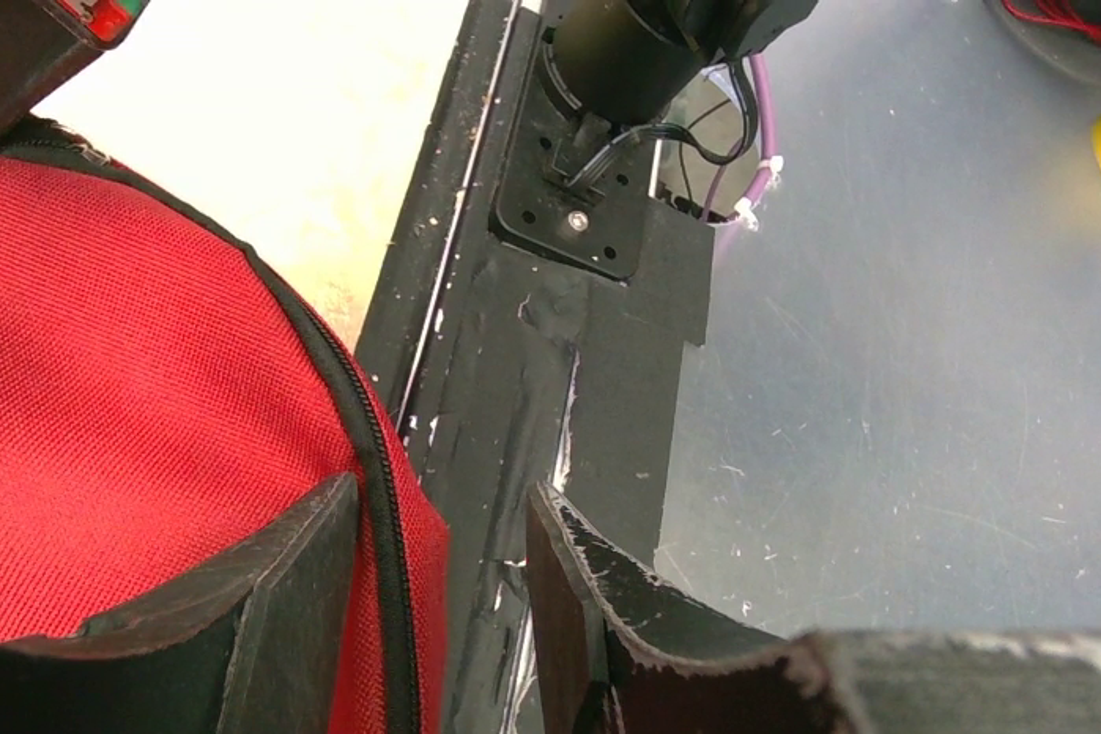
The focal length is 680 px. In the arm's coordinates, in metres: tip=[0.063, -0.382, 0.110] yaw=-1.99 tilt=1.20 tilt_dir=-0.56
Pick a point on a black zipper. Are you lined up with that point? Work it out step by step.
Black zipper: at (329, 355)
Where the gripper would land if it went straight down: (421, 503)
Offset right in the image ≈ -0.024 m
Offset up in the image ≈ 0.036 m
Image right, in the arm's axes = (cos(yaw), sin(yaw)) = (cos(-1.99), sin(-1.99)) = (-0.407, -0.913)
Image up, in the arm's axes = (-sin(yaw), cos(yaw)) = (0.913, -0.407)
Move = offset right × image right + offset up × image up = -0.024 × (-0.407, -0.913) + 0.036 × (0.913, -0.407) = (0.043, 0.007) m
New position = tip + move = (0.063, -0.382) + (0.043, 0.007) = (0.106, -0.375) m
Length of the move = √(0.043² + 0.007²) = 0.044 m
Lined up (within 0.02 m)? 0.044 ≥ 0.02, so no
